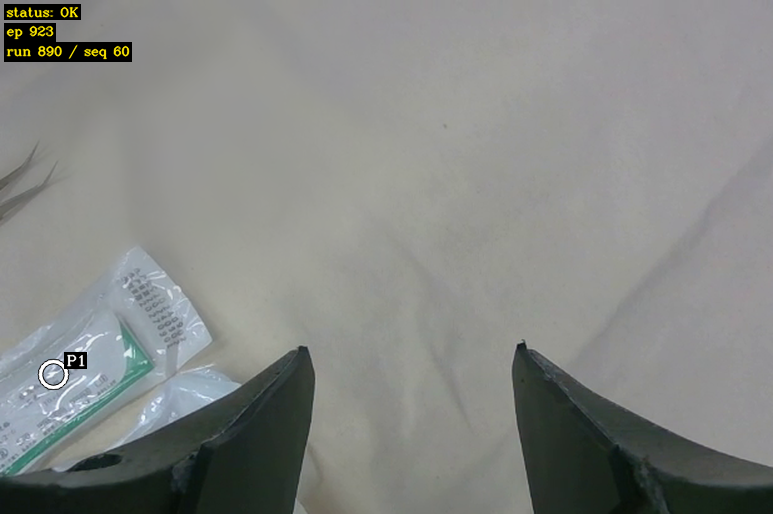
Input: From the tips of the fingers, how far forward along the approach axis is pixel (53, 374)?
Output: Pixel (53, 374): 4 centimeters.
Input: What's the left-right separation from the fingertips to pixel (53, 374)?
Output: It comes to 16 centimeters left.
